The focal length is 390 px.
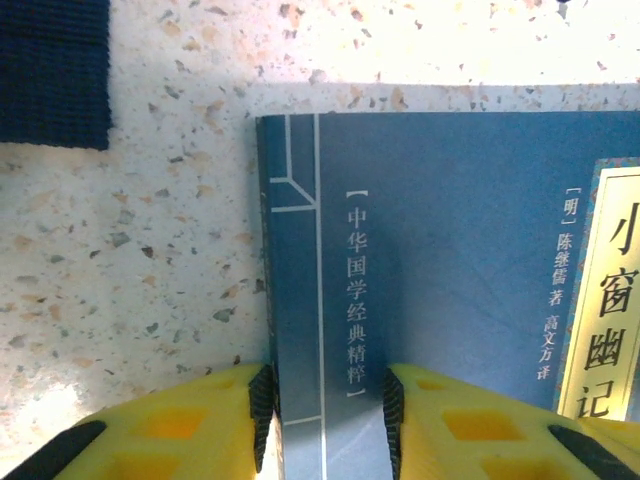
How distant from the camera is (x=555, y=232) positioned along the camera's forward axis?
9.9 cm

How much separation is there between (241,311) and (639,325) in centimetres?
12.2

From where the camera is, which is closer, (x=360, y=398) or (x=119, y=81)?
(x=119, y=81)

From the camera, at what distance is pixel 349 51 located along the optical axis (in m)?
0.080

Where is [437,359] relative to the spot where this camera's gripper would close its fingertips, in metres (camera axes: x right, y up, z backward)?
(0.028, 0.004, -0.004)

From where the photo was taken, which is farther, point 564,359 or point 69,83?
point 564,359

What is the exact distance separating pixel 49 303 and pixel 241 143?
0.047m

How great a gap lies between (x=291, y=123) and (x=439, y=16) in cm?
4.4

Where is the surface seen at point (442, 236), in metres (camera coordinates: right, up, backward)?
(0.028, 0.001, -0.088)

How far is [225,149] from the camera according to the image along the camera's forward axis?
0.077 m

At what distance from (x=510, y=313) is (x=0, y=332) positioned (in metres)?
0.113

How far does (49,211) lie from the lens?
6.9cm

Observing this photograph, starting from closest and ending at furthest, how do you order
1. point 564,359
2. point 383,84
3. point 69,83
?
point 69,83
point 383,84
point 564,359

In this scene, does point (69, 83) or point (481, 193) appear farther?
point (481, 193)

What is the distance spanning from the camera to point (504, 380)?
0.351 feet

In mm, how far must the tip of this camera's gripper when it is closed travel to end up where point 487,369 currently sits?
45

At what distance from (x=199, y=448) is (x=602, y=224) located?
0.362ft

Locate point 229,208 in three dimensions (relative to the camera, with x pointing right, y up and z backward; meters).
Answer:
(-0.018, 0.006, -0.080)

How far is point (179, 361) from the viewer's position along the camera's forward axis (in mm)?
84

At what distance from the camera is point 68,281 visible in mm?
73

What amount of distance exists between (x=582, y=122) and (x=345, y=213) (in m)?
0.063

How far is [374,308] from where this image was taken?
0.087m

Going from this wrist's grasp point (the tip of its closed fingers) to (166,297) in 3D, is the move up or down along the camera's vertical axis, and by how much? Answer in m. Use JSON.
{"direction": "up", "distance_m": 0.022}

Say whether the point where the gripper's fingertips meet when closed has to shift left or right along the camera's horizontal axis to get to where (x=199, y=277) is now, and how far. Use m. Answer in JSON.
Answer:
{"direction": "left", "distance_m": 0.026}

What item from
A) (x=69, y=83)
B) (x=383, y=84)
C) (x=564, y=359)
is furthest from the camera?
(x=564, y=359)

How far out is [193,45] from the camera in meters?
0.070

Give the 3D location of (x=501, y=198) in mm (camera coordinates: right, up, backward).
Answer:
(43, 10, -91)
